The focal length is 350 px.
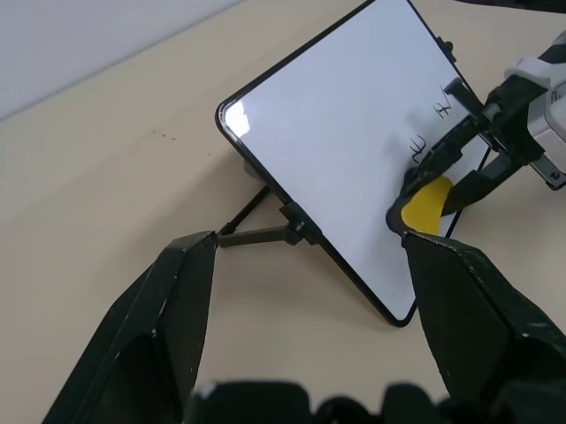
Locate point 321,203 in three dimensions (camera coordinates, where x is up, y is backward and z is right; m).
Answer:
(0.006, -0.230, 0.026)

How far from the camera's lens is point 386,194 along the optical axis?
0.26 metres

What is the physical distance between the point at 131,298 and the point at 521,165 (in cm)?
27.1

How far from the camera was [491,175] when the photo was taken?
0.831 feet

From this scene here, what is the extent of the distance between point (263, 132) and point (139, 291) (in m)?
0.16

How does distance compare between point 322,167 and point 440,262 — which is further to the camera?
point 322,167

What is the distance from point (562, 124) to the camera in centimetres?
21.0

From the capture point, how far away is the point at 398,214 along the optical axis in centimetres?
25.5

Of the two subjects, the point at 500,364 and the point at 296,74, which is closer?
the point at 500,364

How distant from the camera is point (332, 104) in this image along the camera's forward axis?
25.0cm

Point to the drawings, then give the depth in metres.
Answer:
(418, 148), 0.291 metres

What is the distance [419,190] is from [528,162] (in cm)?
7.4

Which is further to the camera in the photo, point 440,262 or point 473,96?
point 473,96

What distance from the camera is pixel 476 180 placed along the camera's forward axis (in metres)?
0.26

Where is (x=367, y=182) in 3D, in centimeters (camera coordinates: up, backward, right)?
(2.2, -25.5, 6.2)

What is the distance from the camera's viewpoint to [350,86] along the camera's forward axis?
263 millimetres

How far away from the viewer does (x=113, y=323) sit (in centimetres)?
6.1

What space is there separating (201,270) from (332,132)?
0.18 m
